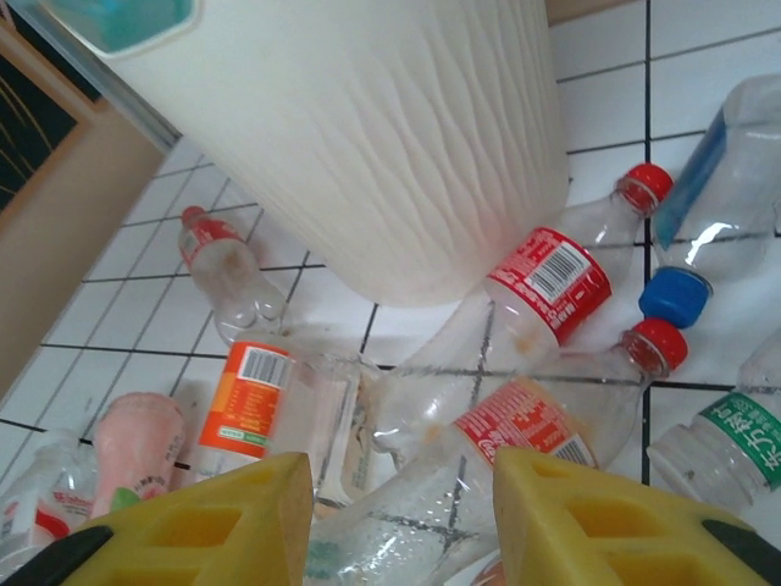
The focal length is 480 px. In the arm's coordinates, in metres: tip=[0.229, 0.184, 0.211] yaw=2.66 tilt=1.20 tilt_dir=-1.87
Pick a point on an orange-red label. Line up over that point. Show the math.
Orange-red label: at (525, 432)
Going straight down, the gripper lands: below the picture
Gap right in the picture ≈ 0.001 m
Gap up in the picture ≈ 0.061 m
Picture right, in the arm's axes = (cos(yaw), sin(yaw)) = (cos(2.66), sin(2.66)) = (-0.886, 0.463)
Picture up, in the arm's axes = (-sin(yaw), cos(yaw)) = (-0.463, -0.886)
Move = gap right · picture right + gap up · picture up = 0.001 · (-0.886, 0.463) + 0.061 · (-0.463, -0.886) = (-0.029, -0.054) m
Goal = tip + move = (0.229, 0.184) + (-0.029, -0.054) = (0.200, 0.130) m
Distance to move = √((-0.029)² + (-0.054)²) = 0.061 m
Lined up before moving (within 0.02 m)? 0.061 ≥ 0.02, so no
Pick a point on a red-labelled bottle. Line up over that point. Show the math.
Red-labelled bottle: at (549, 285)
Going straight down, the gripper lands: below the picture
Gap right in the picture ≈ 0.029 m
Gap up in the picture ≈ 0.145 m
Picture right, in the arm's axes = (cos(yaw), sin(yaw)) = (cos(2.66), sin(2.66)) = (-0.886, 0.463)
Picture up, in the arm's axes = (-sin(yaw), cos(yaw)) = (-0.463, -0.886)
Move = gap right · picture right + gap up · picture up = 0.029 · (-0.886, 0.463) + 0.145 · (-0.463, -0.886) = (-0.093, -0.115) m
Goal = tip + move = (0.229, 0.184) + (-0.093, -0.115) = (0.136, 0.069) m
Distance to move = √((-0.093)² + (-0.115)²) = 0.148 m
Lined up before moving (within 0.02 m)? 0.148 ≥ 0.02, so no
